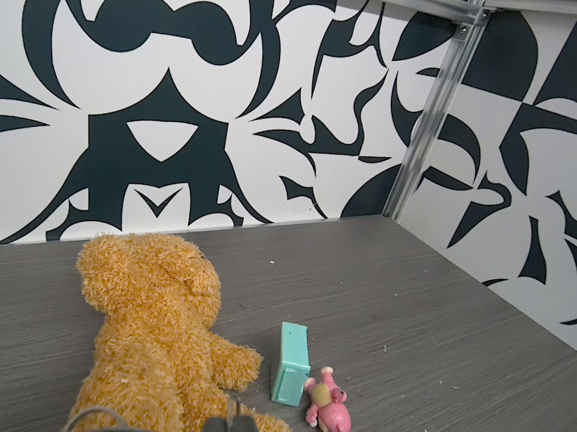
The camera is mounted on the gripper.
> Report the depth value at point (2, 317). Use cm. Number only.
38.1
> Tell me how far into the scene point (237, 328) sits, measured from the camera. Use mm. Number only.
484
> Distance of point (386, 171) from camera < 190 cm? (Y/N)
Y
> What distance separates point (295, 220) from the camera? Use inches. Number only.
33.3
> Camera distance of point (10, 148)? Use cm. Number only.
47.0
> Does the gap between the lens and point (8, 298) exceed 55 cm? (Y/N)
N
